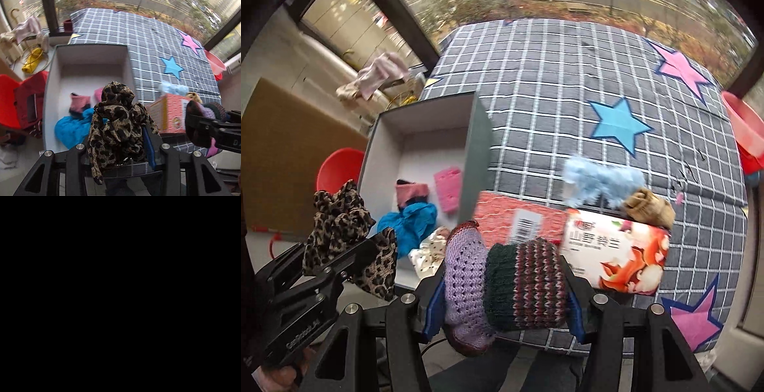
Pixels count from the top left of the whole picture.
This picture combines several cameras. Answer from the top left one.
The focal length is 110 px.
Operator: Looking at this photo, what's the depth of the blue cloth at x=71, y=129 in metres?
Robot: It's roughly 0.224 m from the lens.
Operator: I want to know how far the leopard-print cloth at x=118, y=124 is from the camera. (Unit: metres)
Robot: Roughly 0.080 m.
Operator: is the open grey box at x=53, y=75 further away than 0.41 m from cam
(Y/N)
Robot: N
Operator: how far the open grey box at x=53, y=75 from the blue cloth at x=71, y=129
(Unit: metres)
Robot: Straight line: 0.141 m.
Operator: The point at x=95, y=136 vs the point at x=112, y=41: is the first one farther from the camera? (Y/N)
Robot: N
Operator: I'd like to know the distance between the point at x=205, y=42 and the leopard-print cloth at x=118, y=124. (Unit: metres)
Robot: About 1.504 m apart.
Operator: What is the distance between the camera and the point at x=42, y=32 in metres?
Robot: About 0.684 m from the camera.
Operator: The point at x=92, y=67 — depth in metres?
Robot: It's 0.342 m away.
